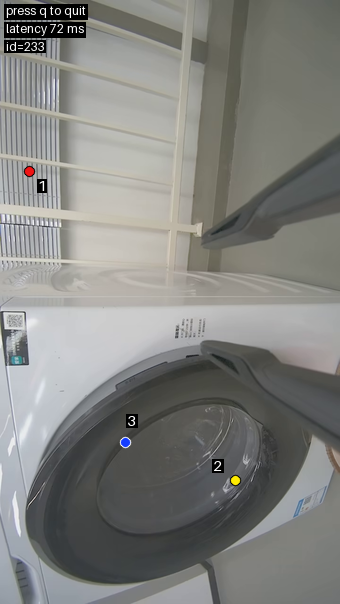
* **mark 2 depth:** 46.2 cm
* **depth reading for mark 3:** 31.9 cm
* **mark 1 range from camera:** 90.7 cm
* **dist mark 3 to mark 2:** 29.5 cm
